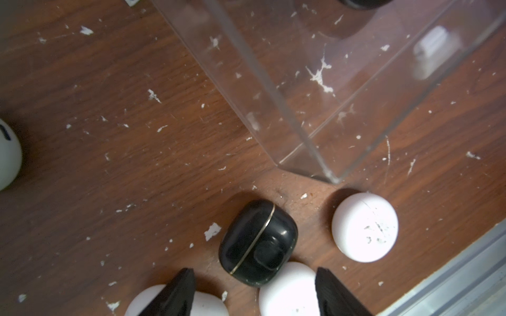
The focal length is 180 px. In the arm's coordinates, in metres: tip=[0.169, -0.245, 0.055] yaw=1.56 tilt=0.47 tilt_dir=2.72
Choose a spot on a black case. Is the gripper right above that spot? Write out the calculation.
Black case: at (258, 243)
Where the gripper would land: (247, 251)
Gap right in the picture ≈ 0.007 m
Gap up in the picture ≈ 0.004 m
Picture right, in the arm's axes = (cos(yaw), sin(yaw)) = (cos(1.56), sin(1.56)) = (0.011, 1.000)
Picture up, in the arm's axes = (-sin(yaw), cos(yaw)) = (-1.000, 0.011)
Move = gap right × picture right + gap up × picture up = 0.007 × (0.011, 1.000) + 0.004 × (-1.000, 0.011) = (-0.004, 0.007) m
Target = tip + move = (0.169, -0.245) + (-0.004, 0.007) = (0.165, -0.238) m
Length of the move = √((-0.004)² + 0.007²) = 0.008 m
Lined up (within 0.02 m)? 0.008 < 0.02, so yes
